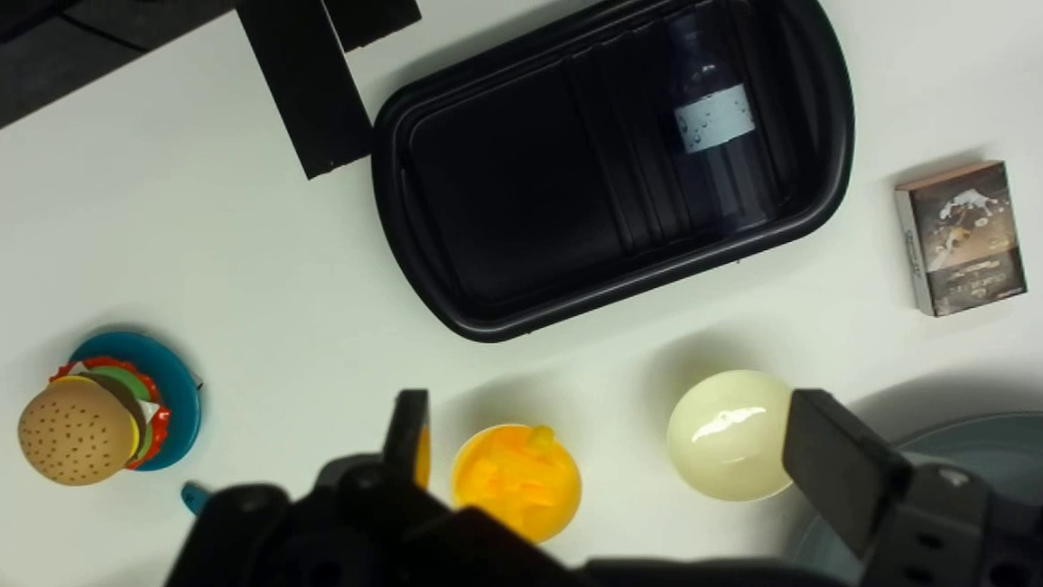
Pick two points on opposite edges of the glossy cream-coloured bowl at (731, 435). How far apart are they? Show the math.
Physical span ≈ 8.0 cm
Edges: (729, 370), (729, 501)
Span in the image = 501 − 370 = 131 px
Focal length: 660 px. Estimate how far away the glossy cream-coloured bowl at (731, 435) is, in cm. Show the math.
Depth = focal length × physical span ÷ span in the image = 660 × 8.0 ÷ 131 = 40.3 cm
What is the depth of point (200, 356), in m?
0.44
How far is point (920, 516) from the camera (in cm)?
9.8
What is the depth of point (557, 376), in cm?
42.1
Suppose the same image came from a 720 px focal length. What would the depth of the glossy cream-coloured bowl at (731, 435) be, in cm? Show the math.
Depth = focal length × physical span ÷ span in the image = 720 × 8.0 ÷ 131 = 44.0 cm
